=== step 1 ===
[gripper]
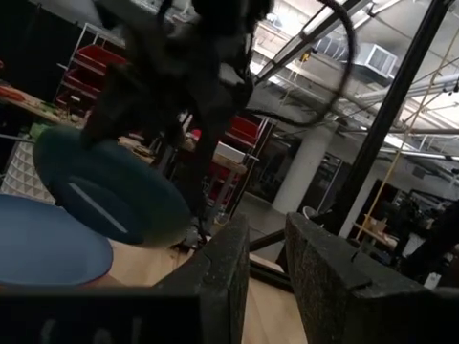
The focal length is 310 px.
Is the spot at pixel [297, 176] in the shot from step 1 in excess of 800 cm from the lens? No.
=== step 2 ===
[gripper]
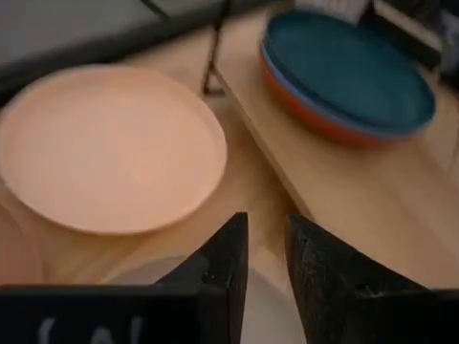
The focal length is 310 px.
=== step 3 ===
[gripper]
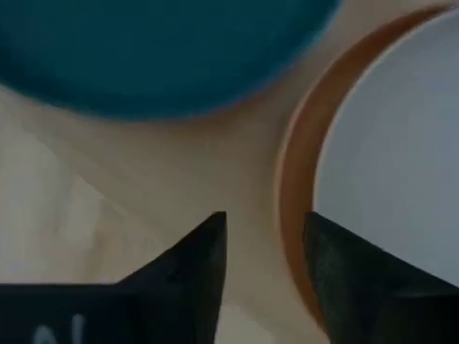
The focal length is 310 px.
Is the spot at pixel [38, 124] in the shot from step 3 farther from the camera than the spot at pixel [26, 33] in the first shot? No.
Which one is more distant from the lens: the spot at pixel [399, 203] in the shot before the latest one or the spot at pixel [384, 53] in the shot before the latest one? The spot at pixel [384, 53] in the shot before the latest one.
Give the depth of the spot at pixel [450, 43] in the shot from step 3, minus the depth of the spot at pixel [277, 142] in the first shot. -428.5 cm.
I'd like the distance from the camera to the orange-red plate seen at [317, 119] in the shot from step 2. 28.8 cm.
